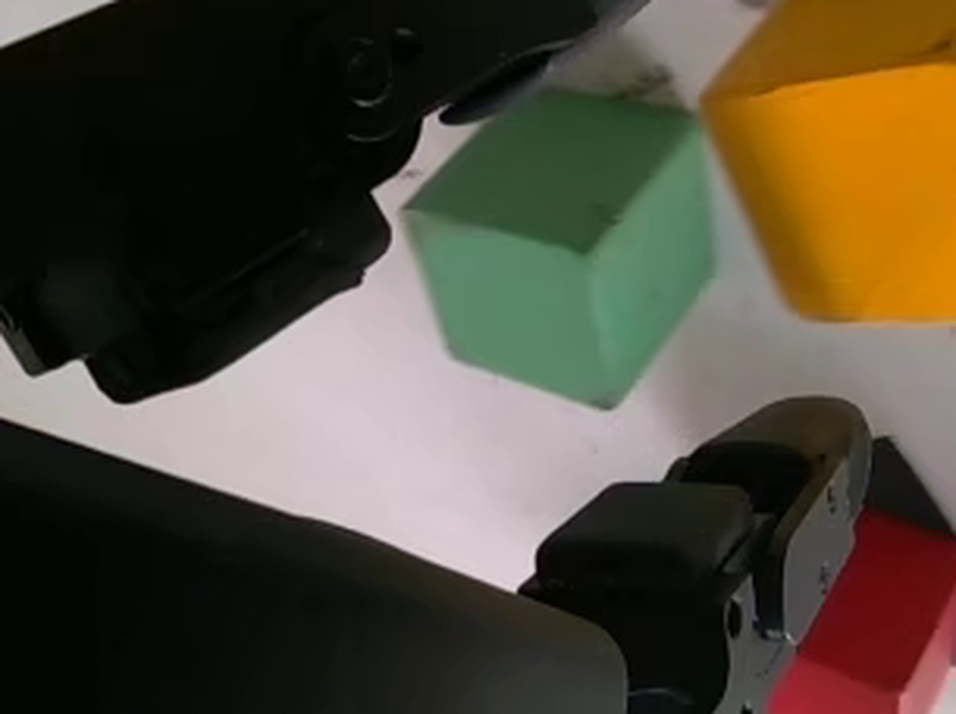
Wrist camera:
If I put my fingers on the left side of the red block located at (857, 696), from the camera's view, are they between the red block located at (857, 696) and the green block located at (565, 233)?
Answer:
yes
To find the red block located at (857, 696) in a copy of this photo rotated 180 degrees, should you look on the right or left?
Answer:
left
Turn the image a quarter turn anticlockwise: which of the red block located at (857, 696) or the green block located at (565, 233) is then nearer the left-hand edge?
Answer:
the green block
